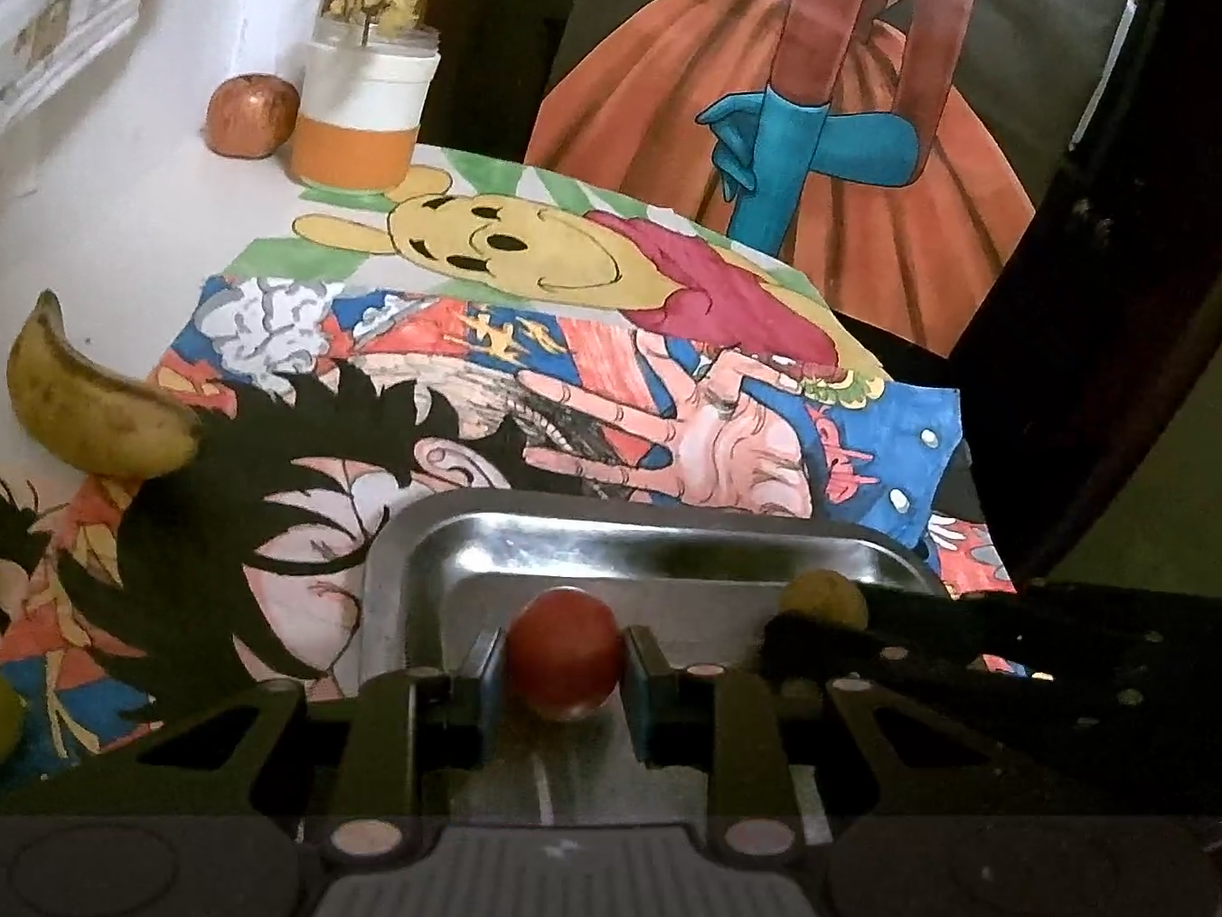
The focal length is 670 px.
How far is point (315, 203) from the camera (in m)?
0.351
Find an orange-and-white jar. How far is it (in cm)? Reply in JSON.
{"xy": [365, 111], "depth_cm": 33.4}
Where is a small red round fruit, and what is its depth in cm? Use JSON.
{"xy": [564, 650], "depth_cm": 14.0}
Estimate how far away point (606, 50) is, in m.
0.570
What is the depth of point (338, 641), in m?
0.160
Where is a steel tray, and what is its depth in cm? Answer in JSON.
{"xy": [647, 533], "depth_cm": 20.7}
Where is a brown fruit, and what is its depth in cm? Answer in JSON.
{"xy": [821, 594], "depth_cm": 19.0}
